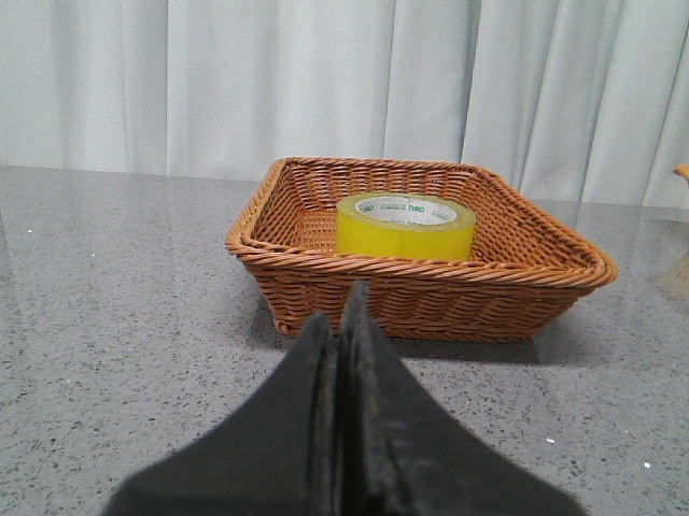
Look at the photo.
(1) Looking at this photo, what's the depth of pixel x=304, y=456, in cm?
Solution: 6.5 cm
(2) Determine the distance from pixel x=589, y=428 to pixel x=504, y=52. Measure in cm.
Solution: 57.5 cm
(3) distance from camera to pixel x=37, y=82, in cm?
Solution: 74.2 cm
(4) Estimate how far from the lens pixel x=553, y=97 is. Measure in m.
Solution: 0.752 m
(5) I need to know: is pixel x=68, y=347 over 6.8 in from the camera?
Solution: yes
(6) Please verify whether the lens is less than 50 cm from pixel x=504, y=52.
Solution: no
